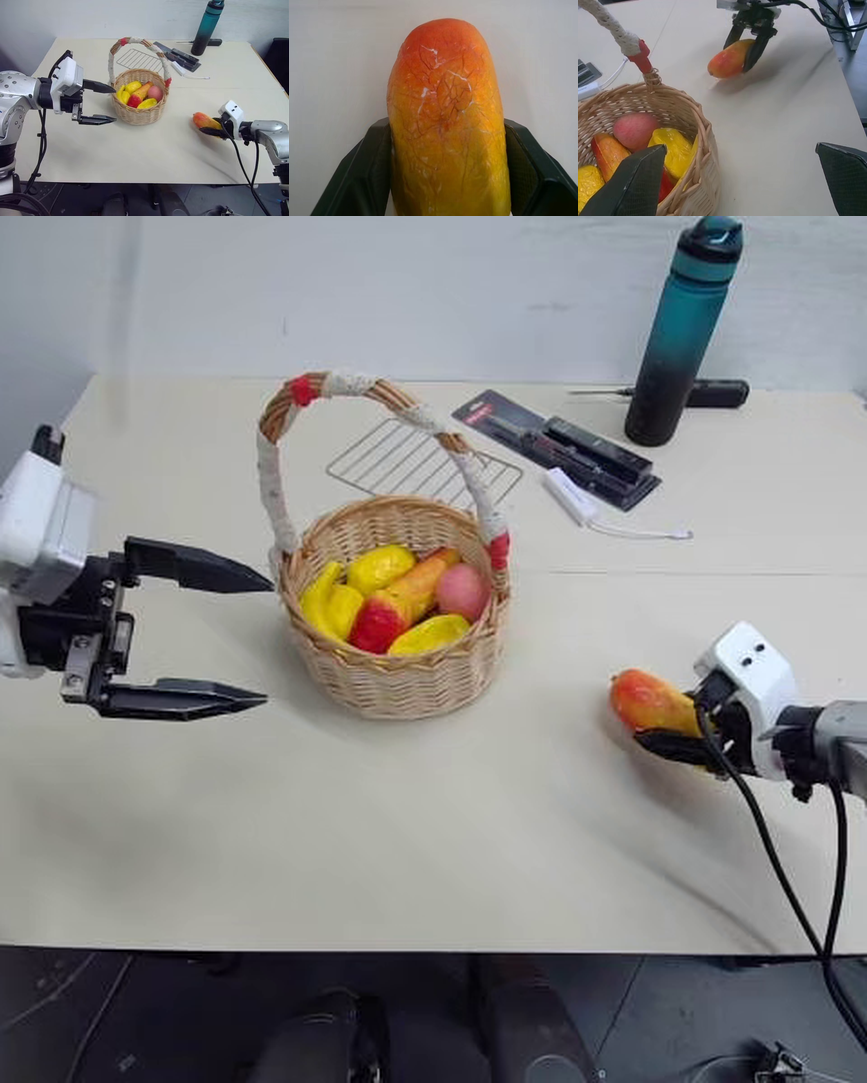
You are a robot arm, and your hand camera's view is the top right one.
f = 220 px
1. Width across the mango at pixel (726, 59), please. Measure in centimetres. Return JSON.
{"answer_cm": 4.6}
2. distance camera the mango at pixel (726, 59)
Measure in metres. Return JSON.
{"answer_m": 0.358}
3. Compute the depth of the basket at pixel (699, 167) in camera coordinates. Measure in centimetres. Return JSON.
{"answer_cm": 17.6}
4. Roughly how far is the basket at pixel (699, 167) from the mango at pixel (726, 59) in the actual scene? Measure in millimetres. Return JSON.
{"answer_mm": 236}
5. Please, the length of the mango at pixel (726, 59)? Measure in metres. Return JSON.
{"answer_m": 0.073}
